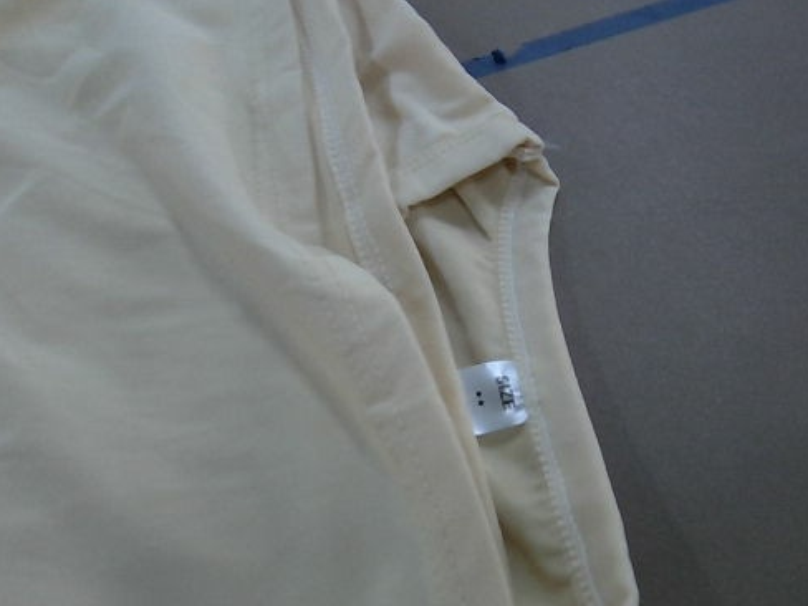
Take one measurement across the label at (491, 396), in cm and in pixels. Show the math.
Actual size ≈ 1.5 cm
Opposite edges: (468, 402), (521, 389)
Size in the image = √((521 - 468)² + (402 - 389)²) = 55 px
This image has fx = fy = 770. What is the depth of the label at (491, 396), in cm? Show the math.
Distance from the camera = focal length · actual size / size in the image = 770 · 1.5 / 55 = 21.0 cm
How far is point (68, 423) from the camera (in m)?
0.228
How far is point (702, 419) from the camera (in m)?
0.202
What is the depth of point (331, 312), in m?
0.223
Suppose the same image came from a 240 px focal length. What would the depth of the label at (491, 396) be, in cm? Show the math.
Distance from the camera = focal length · actual size / size in the image = 240 · 1.5 / 55 = 6.5 cm
